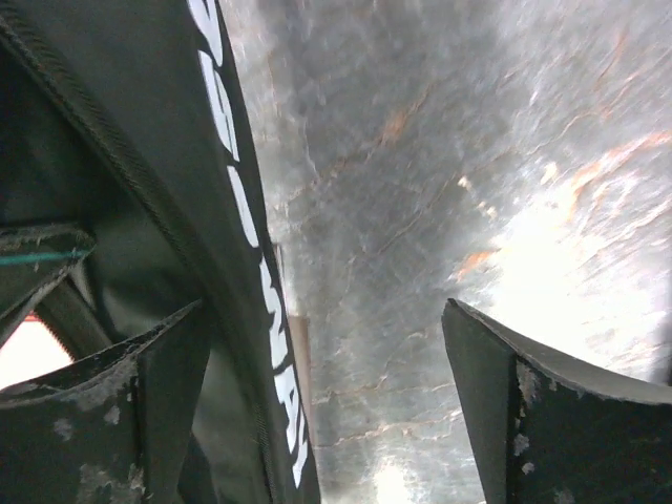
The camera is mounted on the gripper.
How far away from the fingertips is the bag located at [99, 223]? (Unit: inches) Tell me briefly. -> My estimate: 3.7 inches.
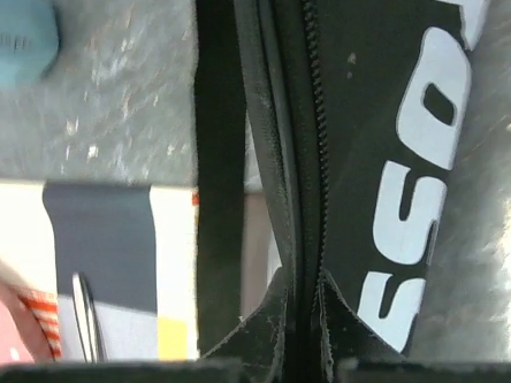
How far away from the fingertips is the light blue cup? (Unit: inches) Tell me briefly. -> My estimate: 9.8 inches.
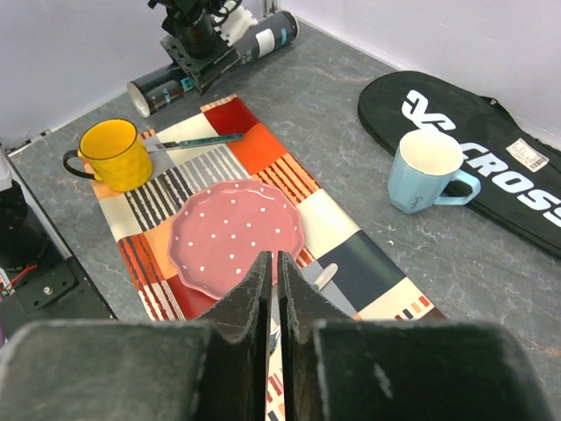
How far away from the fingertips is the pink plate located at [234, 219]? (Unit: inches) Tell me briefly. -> My estimate: 14.9 inches.
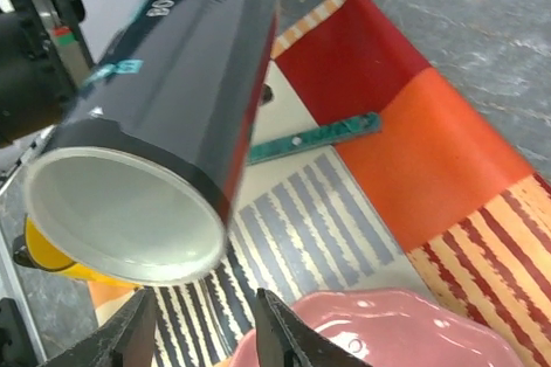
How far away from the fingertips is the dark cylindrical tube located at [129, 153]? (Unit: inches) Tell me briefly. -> My estimate: 2.1 inches.
